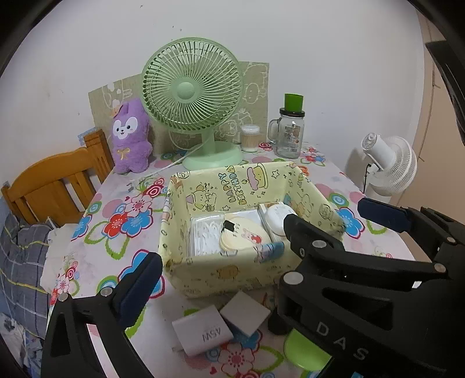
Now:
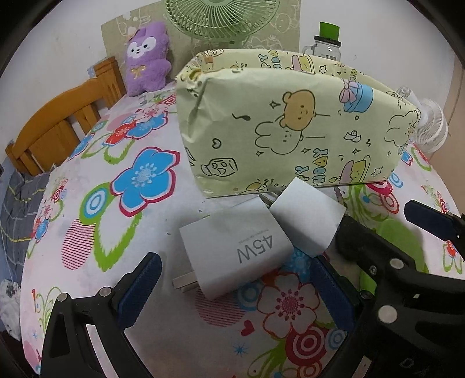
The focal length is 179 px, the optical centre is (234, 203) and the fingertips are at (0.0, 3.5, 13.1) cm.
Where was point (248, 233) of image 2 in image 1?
[208, 326]
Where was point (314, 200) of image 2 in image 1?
[248, 306]
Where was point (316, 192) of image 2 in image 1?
[250, 301]
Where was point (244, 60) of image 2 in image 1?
[207, 180]
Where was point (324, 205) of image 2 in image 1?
[254, 309]
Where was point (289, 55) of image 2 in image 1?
[244, 168]
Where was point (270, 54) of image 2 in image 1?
[228, 171]
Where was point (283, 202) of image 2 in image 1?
[228, 308]
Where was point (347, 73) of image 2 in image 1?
[296, 176]
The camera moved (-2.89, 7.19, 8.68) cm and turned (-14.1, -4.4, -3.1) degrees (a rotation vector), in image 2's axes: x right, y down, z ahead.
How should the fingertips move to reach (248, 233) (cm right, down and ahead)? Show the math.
Match in image 1: (208, 326)
Lens distortion: too large to triangulate
Estimated depth: about 10.0 cm
Right of the camera = (x - centre x) * depth / focal length = (248 - 234) * 10.0 / 179 = 0.8 cm
Down from the camera = (y - centre y) * depth / focal length = (233 - 203) * 10.0 / 179 = 1.7 cm
From the fingertips = (right, down, depth) - fingertips = (0.8, 1.7, 10.0) - (0.0, 3.5, 13.1) = (0.8, -1.8, -3.1) cm
Between the fingers? no
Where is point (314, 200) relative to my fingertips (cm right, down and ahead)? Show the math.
Match in image 1: (248, 306)
Lens distortion: noticeable, but triangulation still works here
Without the rotation = (248, 306) rotated by (14.1, 4.4, 3.1) degrees = (256, 255)
Disparity in x = 256 - 314 = -58 px
Pixels from centre = 256 - 234 = 22 px
Depth = (focal length * move right - pixels from centre * move ahead) / disparity = (179 * (-2.89) - 22 * 8.68) / (-58) = (-517.31 - 190.96) / (-58) = -708.27 / (-58) = 12.2 cm
Right of the camera: about 5.9 cm
Down from the camera: about -0.2 cm
From the fingertips = (right, down, depth) - fingertips = (5.9, -0.2, 12.2) - (0.0, 3.5, 13.1) = (5.9, -3.7, -0.9) cm
Between the fingers? no
